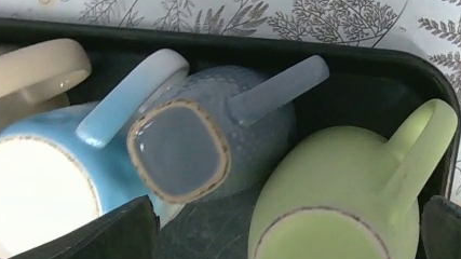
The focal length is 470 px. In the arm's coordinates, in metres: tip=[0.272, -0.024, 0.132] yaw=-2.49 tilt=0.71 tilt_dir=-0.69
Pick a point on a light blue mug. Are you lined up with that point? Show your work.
Light blue mug: pixel (52, 177)
Where the gripper would land if lowered vertically: (308, 177)
Offset right in the picture ≈ -0.116 m
Offset up in the picture ≈ -0.005 m
Picture right, in the arm's axes = (cos(yaw), sin(yaw)) = (cos(-2.49), sin(-2.49)) = (-0.795, -0.606)
Picture up, in the arm's axes = (-sin(yaw), cos(yaw)) = (0.606, -0.795)
Move = offset right · picture right + offset up · picture up = -0.116 · (-0.795, -0.606) + (-0.005) · (0.606, -0.795) = (0.089, 0.074) m
New position = tip + move = (0.272, -0.024) + (0.089, 0.074) = (0.361, 0.050) m
Length of the move = √(0.089² + 0.074²) = 0.116 m
Lined up (within 0.02 m)? 0.116 ≥ 0.02, so no
